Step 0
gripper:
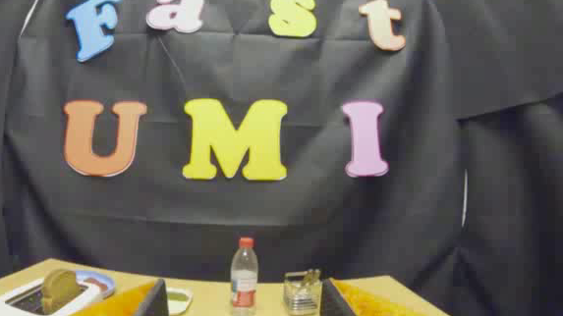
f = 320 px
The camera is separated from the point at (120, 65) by 1034 millimeters.
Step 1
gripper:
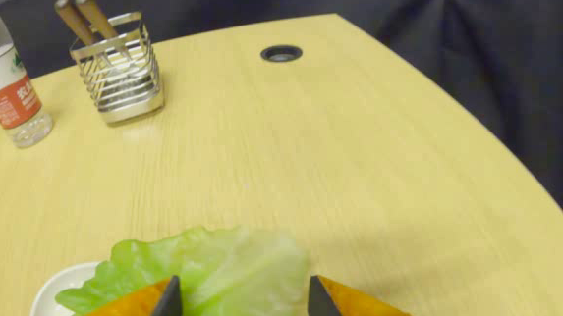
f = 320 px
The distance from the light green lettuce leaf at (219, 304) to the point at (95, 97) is 273 millimeters.
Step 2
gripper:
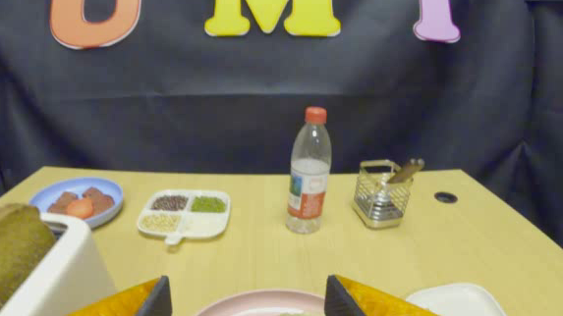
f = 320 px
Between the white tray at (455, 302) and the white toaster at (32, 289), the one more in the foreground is the white toaster.
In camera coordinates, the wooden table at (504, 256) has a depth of 427 millimeters.
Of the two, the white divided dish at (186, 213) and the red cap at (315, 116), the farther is the white divided dish.
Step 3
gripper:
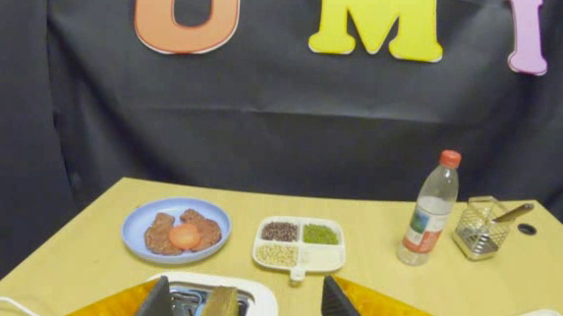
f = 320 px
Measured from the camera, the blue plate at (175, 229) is 539 millimeters away.
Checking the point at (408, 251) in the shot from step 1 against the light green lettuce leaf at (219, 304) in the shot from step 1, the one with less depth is the light green lettuce leaf at (219, 304) in the shot from step 1.
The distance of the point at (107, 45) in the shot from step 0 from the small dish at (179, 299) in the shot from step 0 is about 1064 millimeters.
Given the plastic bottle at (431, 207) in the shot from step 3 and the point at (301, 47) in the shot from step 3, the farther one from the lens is the point at (301, 47) in the shot from step 3.
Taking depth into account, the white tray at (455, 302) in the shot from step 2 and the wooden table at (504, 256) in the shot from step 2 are 181 millimeters apart.
